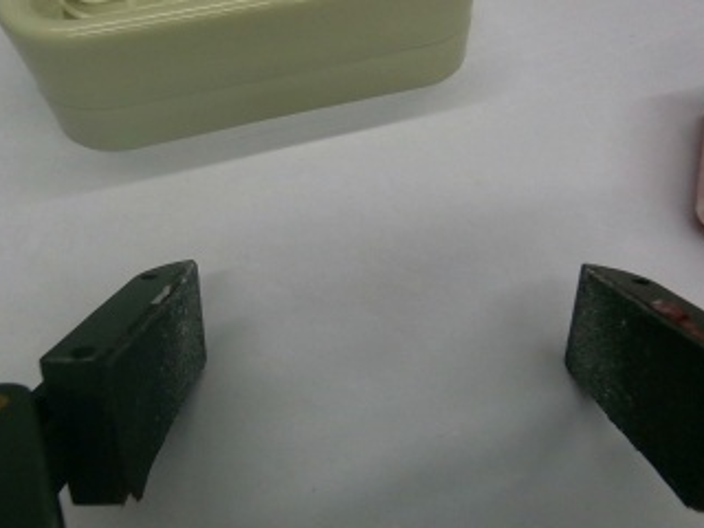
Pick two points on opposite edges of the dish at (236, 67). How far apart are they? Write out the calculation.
Real size: about 11.0 cm
Edges: (34, 74), (449, 74)
Apparent size = 449 - 34 = 415 px
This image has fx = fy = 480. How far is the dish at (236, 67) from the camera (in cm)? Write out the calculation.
Distance from the camera = focal length * real size / apparent size = 480 * 11.0 / 415 = 12.7 cm
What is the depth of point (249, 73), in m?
0.121
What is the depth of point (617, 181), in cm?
12.3
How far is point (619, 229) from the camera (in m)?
0.116
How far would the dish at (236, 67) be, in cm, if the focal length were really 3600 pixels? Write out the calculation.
Distance from the camera = focal length * real size / apparent size = 3600 * 11.0 / 415 = 95.4 cm
